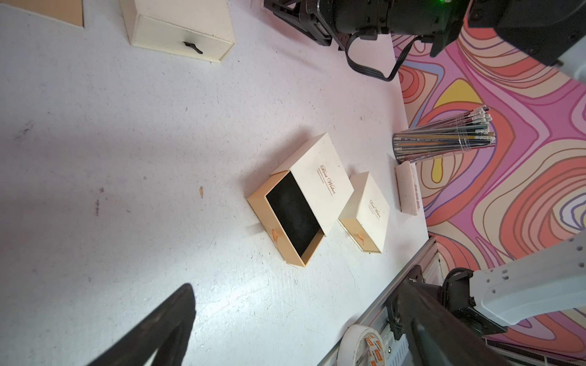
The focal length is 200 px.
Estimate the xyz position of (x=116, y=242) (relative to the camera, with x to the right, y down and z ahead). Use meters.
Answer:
(-0.123, 0.041, 0.142)

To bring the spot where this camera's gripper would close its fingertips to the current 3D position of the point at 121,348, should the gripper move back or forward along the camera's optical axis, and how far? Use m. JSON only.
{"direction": "back", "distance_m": 0.033}

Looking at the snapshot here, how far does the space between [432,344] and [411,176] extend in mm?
466

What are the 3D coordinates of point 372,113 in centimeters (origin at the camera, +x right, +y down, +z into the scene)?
(18.1, -14.4, 47.3)

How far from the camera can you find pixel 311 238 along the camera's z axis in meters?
0.245

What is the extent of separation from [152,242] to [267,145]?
14.5 centimetres

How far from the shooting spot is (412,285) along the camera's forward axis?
0.285 ft

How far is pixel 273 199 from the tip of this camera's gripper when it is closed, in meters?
0.125

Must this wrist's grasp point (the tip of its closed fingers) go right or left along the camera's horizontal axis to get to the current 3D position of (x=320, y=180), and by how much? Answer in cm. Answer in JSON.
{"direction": "right", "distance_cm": 3.3}

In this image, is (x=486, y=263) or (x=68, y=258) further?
(x=486, y=263)

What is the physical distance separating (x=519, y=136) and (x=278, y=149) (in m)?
0.653

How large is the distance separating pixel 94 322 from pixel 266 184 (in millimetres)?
154

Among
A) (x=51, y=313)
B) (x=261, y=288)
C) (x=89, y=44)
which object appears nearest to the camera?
(x=51, y=313)

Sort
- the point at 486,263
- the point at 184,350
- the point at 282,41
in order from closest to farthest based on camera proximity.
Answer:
the point at 184,350 < the point at 282,41 < the point at 486,263

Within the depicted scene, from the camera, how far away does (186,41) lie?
0.578ft

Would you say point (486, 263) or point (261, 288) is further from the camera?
point (486, 263)

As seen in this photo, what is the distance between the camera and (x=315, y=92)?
32.9 centimetres

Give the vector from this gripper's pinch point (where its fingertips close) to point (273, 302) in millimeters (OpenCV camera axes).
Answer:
(-23, 73, 125)

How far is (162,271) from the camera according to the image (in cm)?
15.7

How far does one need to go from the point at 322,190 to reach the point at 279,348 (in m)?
0.167

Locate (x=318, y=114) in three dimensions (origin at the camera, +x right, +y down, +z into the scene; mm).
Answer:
(39, -97, 327)

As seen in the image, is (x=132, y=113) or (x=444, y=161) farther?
(x=444, y=161)

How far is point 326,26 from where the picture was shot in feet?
0.730

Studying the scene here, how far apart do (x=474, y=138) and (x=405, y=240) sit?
251mm

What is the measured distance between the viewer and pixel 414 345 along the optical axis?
8.2cm

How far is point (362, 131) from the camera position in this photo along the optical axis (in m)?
0.426

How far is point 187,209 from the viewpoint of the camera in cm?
17.6
